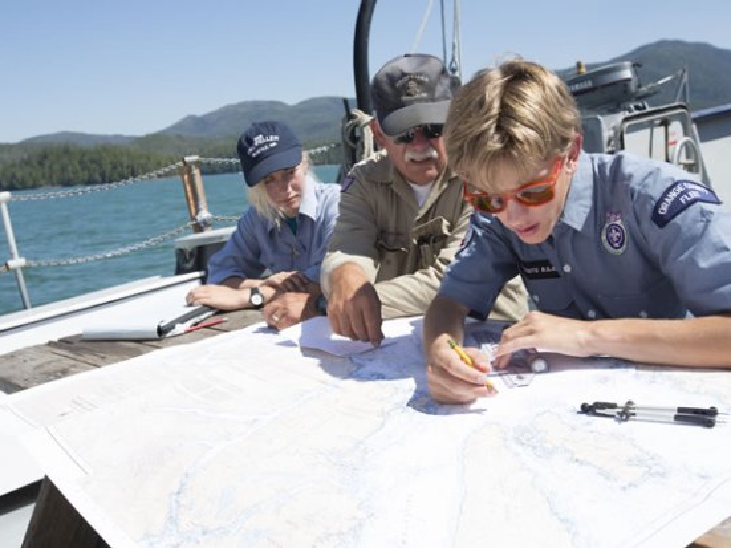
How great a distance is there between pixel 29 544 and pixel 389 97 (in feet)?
4.82

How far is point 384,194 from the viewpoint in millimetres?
2221

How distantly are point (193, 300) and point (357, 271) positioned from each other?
2.47ft

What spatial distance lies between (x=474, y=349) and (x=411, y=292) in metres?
0.52

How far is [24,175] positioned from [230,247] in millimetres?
40201

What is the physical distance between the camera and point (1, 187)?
118ft

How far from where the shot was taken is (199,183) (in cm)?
418

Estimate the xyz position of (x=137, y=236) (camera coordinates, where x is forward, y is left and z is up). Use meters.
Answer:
(19.74, 6.74, 1.10)

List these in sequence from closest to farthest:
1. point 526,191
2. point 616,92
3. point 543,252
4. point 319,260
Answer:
point 526,191
point 543,252
point 319,260
point 616,92

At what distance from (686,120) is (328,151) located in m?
2.34

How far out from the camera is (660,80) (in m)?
5.59

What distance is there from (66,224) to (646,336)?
32.0 m

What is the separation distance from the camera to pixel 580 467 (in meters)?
0.89

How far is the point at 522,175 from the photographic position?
1.28 m

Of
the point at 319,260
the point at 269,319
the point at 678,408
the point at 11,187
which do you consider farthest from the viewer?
the point at 11,187

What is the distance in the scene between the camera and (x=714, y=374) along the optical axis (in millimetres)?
1135

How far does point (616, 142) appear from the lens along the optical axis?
450 cm

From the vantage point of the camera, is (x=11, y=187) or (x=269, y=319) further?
(x=11, y=187)

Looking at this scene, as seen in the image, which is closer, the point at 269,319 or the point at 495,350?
the point at 495,350

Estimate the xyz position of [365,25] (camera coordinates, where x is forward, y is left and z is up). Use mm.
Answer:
(3348, 1, 1233)

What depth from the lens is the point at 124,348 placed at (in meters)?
1.97

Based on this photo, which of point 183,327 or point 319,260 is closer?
point 183,327

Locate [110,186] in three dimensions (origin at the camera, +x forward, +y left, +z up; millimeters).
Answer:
(4155, 1584, 544)
